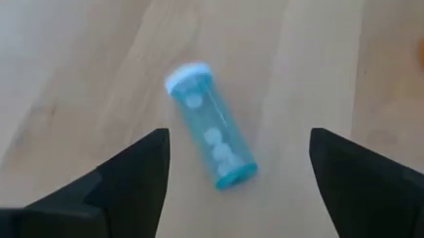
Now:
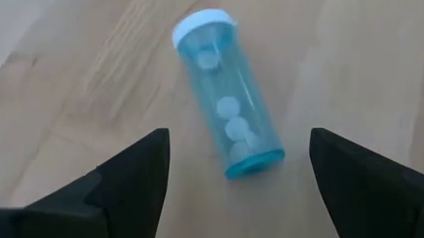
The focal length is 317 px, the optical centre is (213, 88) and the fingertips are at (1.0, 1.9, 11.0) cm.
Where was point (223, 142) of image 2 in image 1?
[211, 164]
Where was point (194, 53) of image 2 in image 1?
[183, 96]
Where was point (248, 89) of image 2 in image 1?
[226, 121]
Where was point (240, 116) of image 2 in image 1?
[222, 142]
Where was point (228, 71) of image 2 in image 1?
[210, 108]
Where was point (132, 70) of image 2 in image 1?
[136, 112]
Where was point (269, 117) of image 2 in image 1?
[244, 141]
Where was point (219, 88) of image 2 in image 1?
[205, 121]
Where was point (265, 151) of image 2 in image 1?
[244, 166]
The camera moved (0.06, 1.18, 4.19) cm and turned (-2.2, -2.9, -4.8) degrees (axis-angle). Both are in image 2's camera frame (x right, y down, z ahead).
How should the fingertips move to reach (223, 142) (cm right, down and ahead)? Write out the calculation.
Same point in image 1: (211, 164)
Lens distortion: small
With the camera's turn undone = (211, 164) rotated by (2.2, 2.9, 4.8) degrees = (221, 152)
Parallax in y = 152 - 142 = 10 px
Pixels from centre = 152 - 88 = 64 px
Depth = (focal length * move down - pixels from centre * move ahead) / parallax = (317 * 1.18 - 64 * 4.19) / 10 = (374.06 - 268.16) / 10 = 105.9 / 10 = 10.6 cm
Right of the camera = (x - centre x) * depth / focal length = (223 - 213) * 10.6 / 317 = 0.3 cm
Down from the camera = (y - centre y) * depth / focal length = (142 - 88) * 10.6 / 317 = 1.8 cm
Offset = (right, down, depth) - fingertips = (0.3, 1.8, 10.6) - (1.0, 1.9, 11.0) = (-0.7, -0.1, -0.4) cm
Between the fingers? yes
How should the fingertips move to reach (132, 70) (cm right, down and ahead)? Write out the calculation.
Same point in image 1: (136, 112)
Lens distortion: small
With the camera's turn undone = (136, 112) rotated by (2.2, 2.9, 4.8) degrees = (152, 94)
Parallax in y = 94 - 70 = 24 px
Pixels from centre = 94 - 88 = 6 px
Depth = (focal length * move down - pixels from centre * move ahead) / parallax = (317 * 1.18 - 6 * 4.19) / 24 = (374.06 - 25.14) / 24 = 348.92 / 24 = 14.5 cm
Right of the camera = (x - centre x) * depth / focal length = (132 - 213) * 14.5 / 317 = -3.7 cm
Down from the camera = (y - centre y) * depth / focal length = (70 - 88) * 14.5 / 317 = -0.8 cm
Offset = (right, down, depth) - fingertips = (-3.7, -0.8, 14.5) - (1.0, 1.9, 11.0) = (-4.7, -2.7, 3.5) cm
Between the fingers? no
